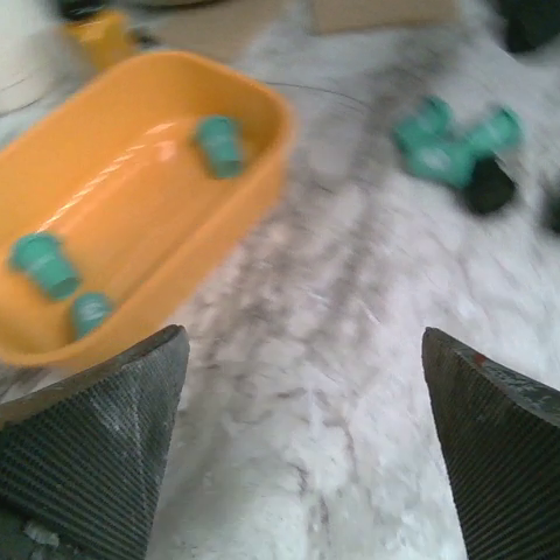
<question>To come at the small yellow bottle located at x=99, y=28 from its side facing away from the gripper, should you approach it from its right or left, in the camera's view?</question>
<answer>left</answer>
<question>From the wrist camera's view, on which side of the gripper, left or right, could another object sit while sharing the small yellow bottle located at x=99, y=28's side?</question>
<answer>left</answer>
